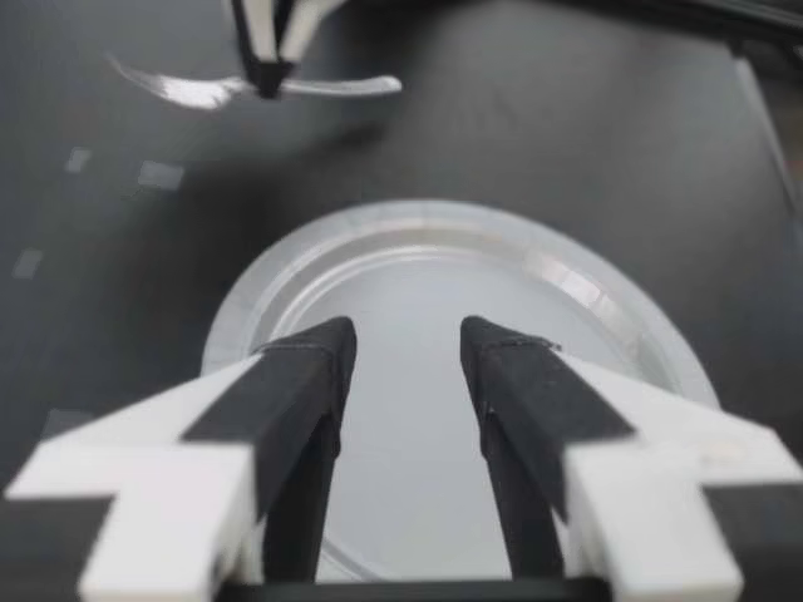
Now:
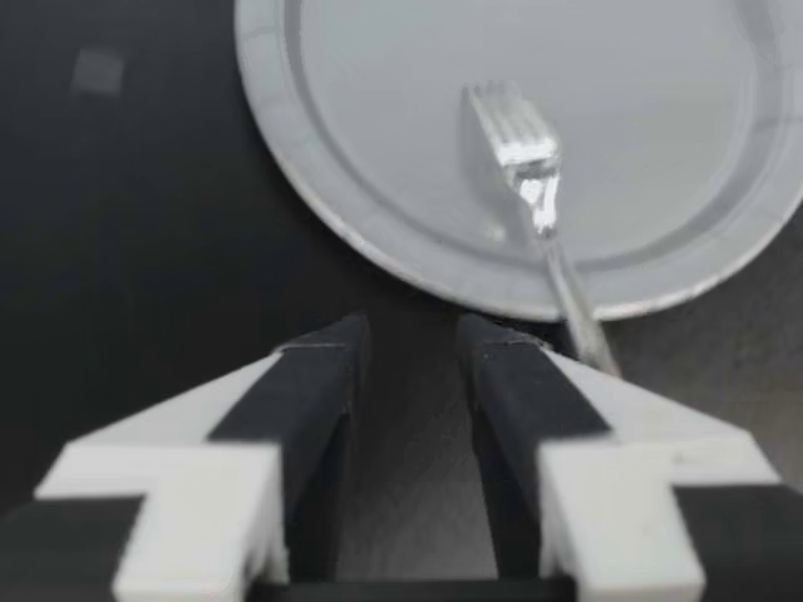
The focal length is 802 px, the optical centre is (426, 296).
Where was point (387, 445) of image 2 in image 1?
out of view
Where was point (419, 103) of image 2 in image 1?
[365, 455]
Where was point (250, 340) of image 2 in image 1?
out of view
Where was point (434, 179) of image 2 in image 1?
[379, 527]
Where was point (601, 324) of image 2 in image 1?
out of view
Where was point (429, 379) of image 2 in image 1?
out of view
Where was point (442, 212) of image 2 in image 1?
[387, 559]
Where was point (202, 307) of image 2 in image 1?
out of view
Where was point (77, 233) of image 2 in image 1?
out of view
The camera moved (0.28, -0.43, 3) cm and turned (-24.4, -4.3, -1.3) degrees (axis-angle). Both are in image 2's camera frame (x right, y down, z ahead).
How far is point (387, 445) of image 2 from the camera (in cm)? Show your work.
Match in image 1: out of view, so can't triangulate
Depth ≈ 29.7 cm
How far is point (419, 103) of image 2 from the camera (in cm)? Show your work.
Match in image 1: (365, 455)
Lens distortion: small
With the camera's turn undone = (365, 455) rotated by (24.4, 4.3, 1.3) degrees = (426, 107)
Parallax in x = 426 - 419 = 7 px, too small to triangulate
Depth ≈ 34.3 cm
